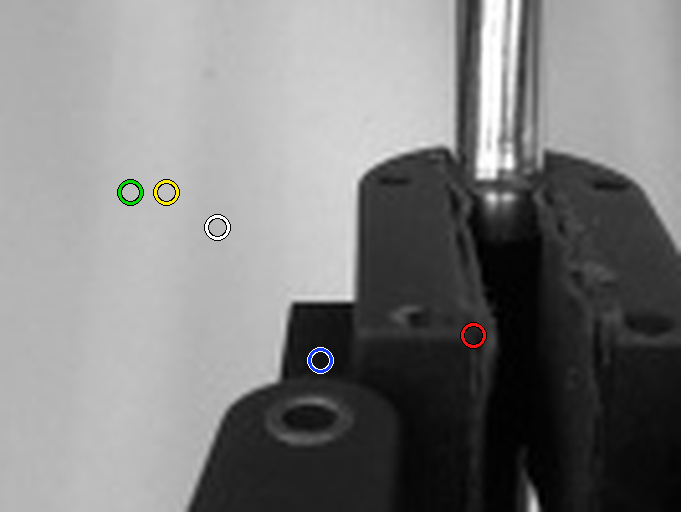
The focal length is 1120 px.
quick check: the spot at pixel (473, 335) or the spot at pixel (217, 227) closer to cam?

the spot at pixel (473, 335)

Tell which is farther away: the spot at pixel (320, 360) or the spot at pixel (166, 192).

the spot at pixel (166, 192)

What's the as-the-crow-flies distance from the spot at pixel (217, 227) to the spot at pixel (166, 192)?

0.5 in

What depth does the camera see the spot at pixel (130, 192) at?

7.9 in

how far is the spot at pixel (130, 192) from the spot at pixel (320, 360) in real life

4.6 in

